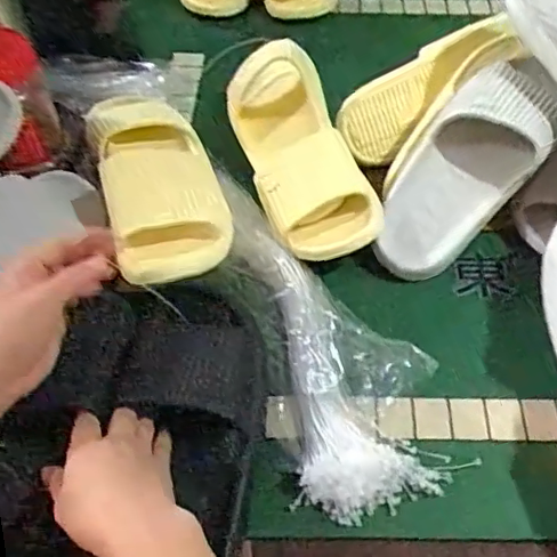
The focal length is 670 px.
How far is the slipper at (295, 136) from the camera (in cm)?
68.0
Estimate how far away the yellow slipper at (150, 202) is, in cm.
65.1
